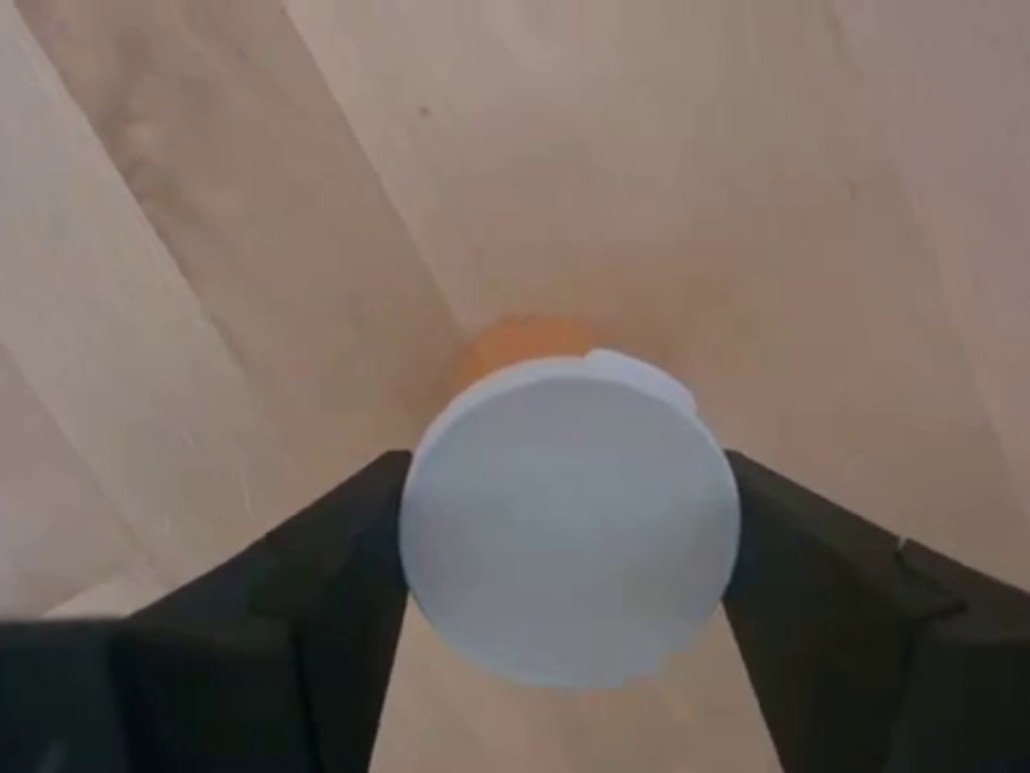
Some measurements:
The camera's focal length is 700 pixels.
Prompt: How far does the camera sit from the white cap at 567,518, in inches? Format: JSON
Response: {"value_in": 3.5}

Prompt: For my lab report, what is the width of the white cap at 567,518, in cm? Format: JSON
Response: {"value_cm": 4.2}

